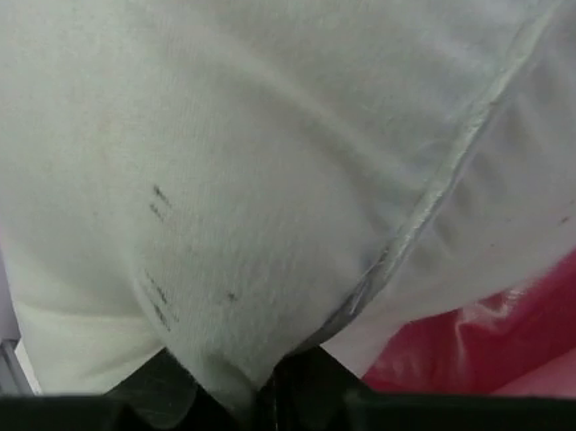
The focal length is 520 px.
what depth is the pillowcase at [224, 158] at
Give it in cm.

around 8.5 centimeters

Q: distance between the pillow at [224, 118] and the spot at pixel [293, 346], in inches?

around 1.7 inches

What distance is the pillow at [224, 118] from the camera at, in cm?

around 8.5 centimeters

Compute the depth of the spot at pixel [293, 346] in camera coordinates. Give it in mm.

around 97 millimeters

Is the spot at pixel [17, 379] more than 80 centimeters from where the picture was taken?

no

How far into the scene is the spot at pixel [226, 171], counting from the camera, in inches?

around 3.3 inches

